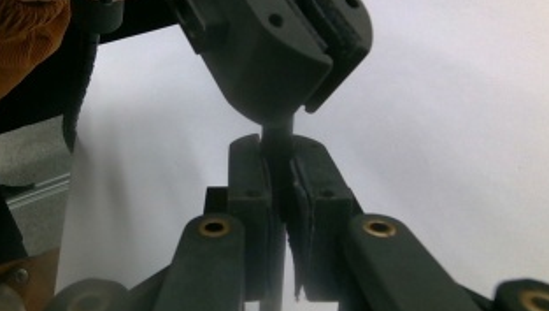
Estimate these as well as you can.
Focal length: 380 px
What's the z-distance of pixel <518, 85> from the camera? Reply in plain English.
0.287 m, roughly.
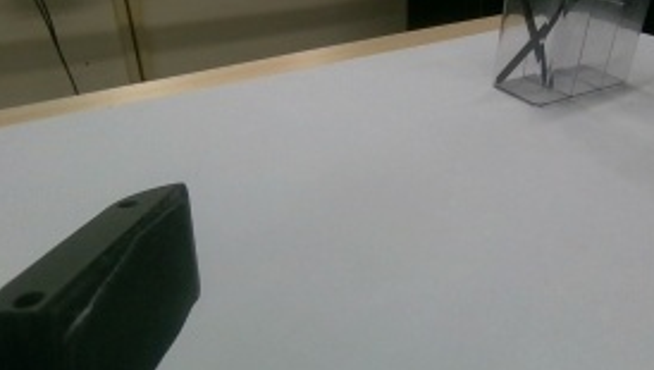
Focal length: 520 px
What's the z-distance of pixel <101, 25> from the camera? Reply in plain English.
1.403 m, roughly.
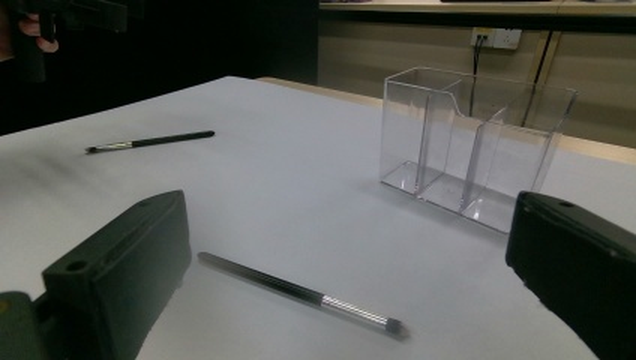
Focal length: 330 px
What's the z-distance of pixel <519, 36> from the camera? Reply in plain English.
1.218 m, roughly.
